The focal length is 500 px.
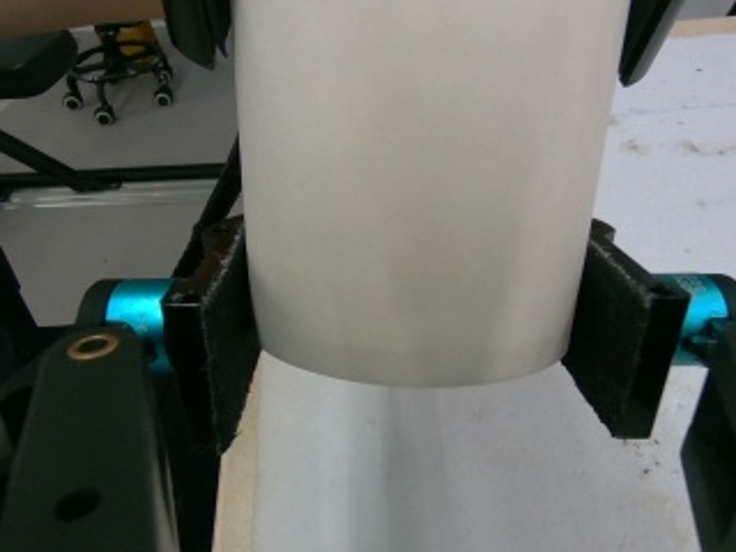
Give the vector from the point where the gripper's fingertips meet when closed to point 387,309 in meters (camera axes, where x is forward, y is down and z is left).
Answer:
(-0.035, -0.001, 0.005)

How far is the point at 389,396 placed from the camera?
21.1 centimetres

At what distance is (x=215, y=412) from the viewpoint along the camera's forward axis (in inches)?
3.15

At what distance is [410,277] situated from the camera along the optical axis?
0.075 metres

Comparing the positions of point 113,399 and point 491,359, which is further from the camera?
point 491,359

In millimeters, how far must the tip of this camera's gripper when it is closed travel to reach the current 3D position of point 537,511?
112

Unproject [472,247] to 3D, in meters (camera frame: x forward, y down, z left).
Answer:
(0.074, -0.004, -0.016)

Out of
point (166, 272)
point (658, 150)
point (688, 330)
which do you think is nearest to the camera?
point (688, 330)

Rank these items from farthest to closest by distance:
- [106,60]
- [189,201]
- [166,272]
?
[106,60], [189,201], [166,272]

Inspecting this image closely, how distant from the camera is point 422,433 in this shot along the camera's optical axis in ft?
0.651

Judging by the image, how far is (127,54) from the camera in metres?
1.916

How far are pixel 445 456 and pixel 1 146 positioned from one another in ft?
4.984

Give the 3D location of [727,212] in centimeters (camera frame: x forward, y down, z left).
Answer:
(28.6, -3.6, -20.6)

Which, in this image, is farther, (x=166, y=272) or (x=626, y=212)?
(x=166, y=272)

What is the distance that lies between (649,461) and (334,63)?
7.44 inches

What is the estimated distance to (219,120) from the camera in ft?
5.722

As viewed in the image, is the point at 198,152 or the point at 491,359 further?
the point at 198,152

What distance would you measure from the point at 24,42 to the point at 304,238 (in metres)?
0.383

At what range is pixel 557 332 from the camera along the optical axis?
0.288ft

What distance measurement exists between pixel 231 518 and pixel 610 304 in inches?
6.05

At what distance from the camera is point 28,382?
0.233 feet

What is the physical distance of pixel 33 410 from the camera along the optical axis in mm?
58

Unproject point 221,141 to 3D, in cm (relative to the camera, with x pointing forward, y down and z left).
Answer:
(163.6, -44.3, 48.0)

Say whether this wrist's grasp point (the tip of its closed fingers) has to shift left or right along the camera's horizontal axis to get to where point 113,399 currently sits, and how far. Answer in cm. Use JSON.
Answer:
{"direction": "left", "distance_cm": 3.9}

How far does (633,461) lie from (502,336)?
0.144 m

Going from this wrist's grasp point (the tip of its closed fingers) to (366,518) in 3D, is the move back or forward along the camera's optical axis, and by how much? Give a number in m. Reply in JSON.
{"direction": "forward", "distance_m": 0.064}

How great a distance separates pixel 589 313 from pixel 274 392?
0.154 m
